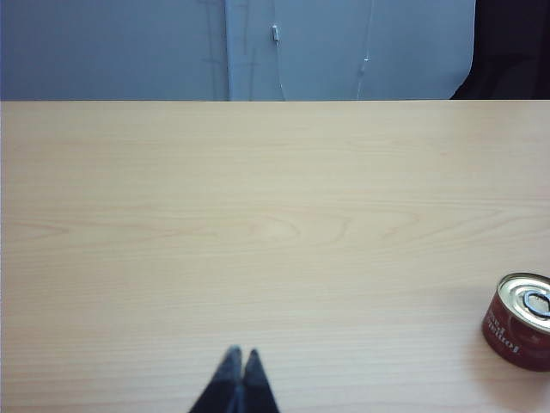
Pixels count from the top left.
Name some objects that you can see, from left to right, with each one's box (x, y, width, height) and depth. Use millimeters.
- black chair: [452, 0, 98, 99]; 1447 mm
- dark red tin can: [482, 273, 68, 98]; 247 mm

